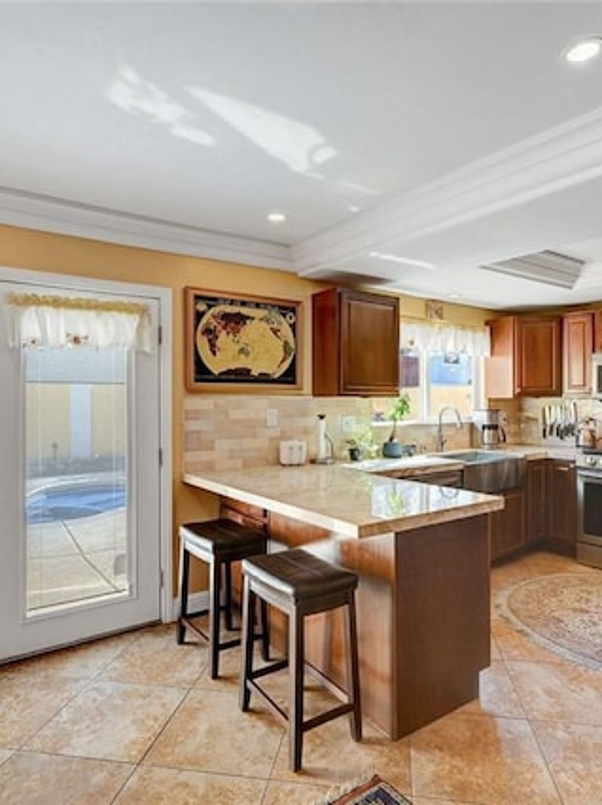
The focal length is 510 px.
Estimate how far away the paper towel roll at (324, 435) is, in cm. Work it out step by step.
Opposite edges: (325, 414), (323, 463)
True span ≈ 38.5 cm
Span in pixels = sqrt((325 - 323)^2 + (463 - 414)^2) = 49 px
Depth = focal length * true span / span in pixels = 510 * 38.5 / 49 = 400.7 cm
